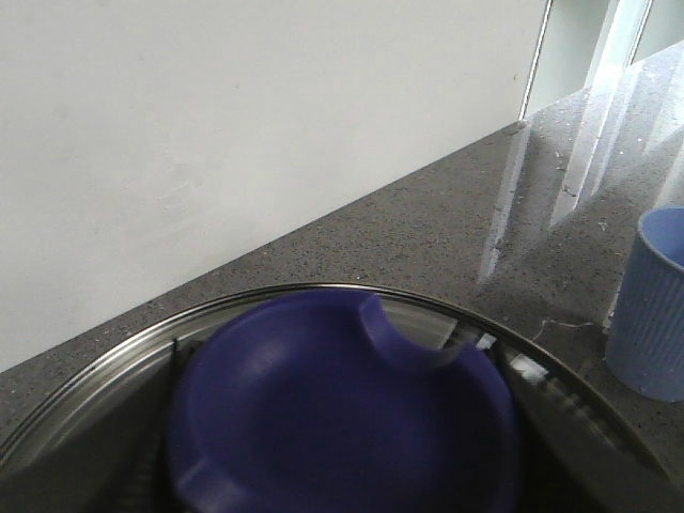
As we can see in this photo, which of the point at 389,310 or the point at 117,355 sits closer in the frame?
the point at 117,355

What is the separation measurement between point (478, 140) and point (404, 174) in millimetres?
131

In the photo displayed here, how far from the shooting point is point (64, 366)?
1.102 ft

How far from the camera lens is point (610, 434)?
15.0 centimetres

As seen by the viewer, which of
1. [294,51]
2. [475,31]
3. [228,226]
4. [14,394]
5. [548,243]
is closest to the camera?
[14,394]

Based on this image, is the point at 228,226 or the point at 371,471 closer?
the point at 371,471

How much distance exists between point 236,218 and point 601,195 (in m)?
0.366

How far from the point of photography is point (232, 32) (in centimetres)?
33.5

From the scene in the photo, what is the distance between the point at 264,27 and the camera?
1.146 feet

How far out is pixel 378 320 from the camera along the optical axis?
9.7cm

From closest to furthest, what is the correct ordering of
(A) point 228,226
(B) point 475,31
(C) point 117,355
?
(C) point 117,355, (A) point 228,226, (B) point 475,31

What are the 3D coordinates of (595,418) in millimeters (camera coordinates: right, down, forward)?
(73, 54, 153)

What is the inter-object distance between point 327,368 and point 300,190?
1.190 ft

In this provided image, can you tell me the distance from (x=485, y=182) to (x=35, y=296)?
41.0 centimetres

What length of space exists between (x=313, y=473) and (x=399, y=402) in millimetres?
18

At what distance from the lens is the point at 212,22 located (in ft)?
1.059

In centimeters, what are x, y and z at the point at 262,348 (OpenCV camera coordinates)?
(-1.4, 2.1, 9.4)

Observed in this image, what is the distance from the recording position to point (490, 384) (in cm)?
8.5

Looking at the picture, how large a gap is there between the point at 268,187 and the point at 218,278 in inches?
3.23

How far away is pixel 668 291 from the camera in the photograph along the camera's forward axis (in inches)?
11.42

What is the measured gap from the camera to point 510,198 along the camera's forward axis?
52.0 cm

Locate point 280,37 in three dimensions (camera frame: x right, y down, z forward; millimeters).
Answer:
(-43, -134, 361)

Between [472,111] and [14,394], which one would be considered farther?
[472,111]
